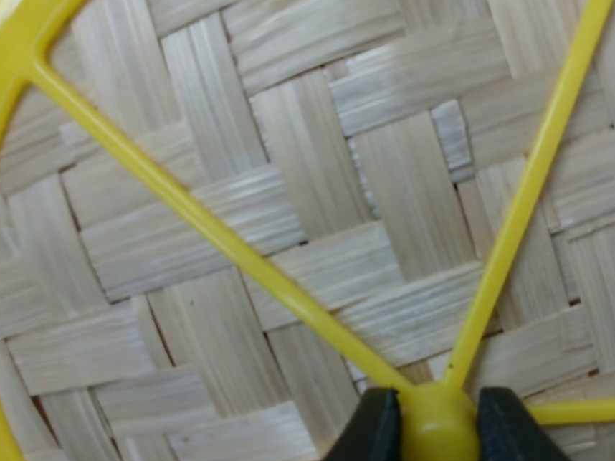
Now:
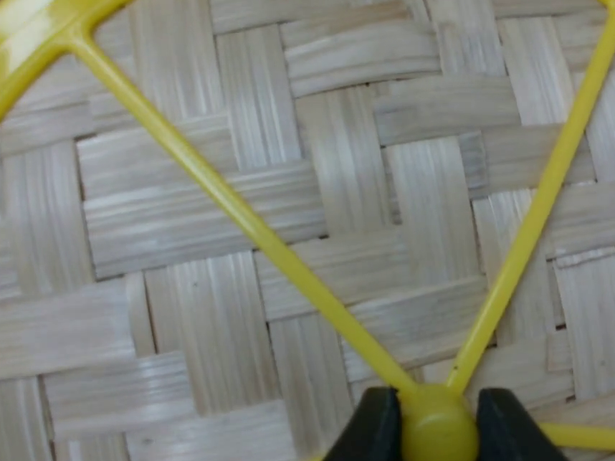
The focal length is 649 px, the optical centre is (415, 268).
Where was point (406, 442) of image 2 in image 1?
on the gripper
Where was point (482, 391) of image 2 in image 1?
on the gripper
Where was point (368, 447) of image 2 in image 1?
on the gripper
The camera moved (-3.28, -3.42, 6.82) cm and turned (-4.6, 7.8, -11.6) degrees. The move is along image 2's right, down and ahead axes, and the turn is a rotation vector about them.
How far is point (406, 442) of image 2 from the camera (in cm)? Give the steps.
Match in image 1: it moves with the camera, so can't triangulate
Estimated depth ~ 10.3 cm
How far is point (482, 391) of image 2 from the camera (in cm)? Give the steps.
Match in image 1: it moves with the camera, so can't triangulate
Estimated depth ~ 11.2 cm
